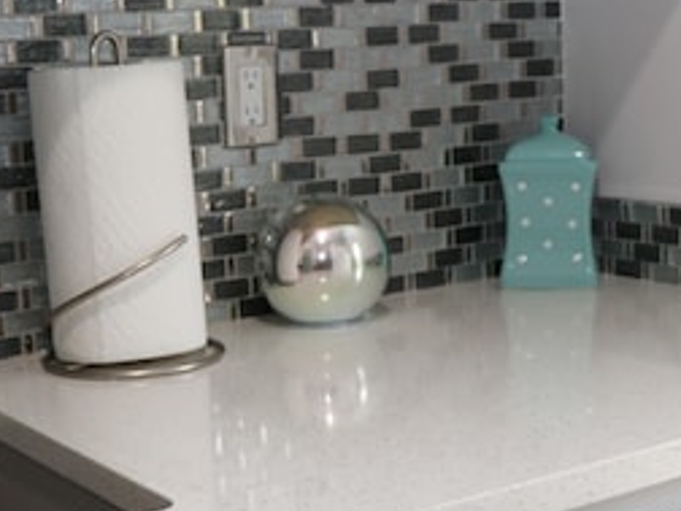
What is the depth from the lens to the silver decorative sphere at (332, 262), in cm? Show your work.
Opposite edges: (258, 261), (388, 261)
Actual span across the line of sight: about 16.0 cm
Span in pixels = 388 - 258 = 130 px
Focal length: about 1340 px
Distance = focal length * actual span / span in pixels = 1340 * 16.0 / 130 = 164.9 cm
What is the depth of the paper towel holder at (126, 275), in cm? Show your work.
Opposite edges: (44, 367), (186, 237)
Actual span across the line of sight: about 21.4 cm
Span in pixels = sqrt((186 - 44)^2 + (367 - 237)^2) = 193 px
Distance = focal length * actual span / span in pixels = 1340 * 21.4 / 193 = 148.6 cm
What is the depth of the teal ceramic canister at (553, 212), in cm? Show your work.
Opposite edges: (548, 114), (550, 289)
Actual span across the line of sight: about 24.1 cm
Span in pixels = sqrt((550 - 548)^2 + (289 - 114)^2) = 175 px
Distance = focal length * actual span / span in pixels = 1340 * 24.1 / 175 = 184.5 cm
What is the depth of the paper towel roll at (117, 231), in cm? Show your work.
Opposite edges: (105, 64), (132, 364)
Actual span across the line of sight: about 32.9 cm
Span in pixels = sqrt((132 - 105)^2 + (364 - 64)^2) = 301 px
Distance = focal length * actual span / span in pixels = 1340 * 32.9 / 301 = 146.5 cm
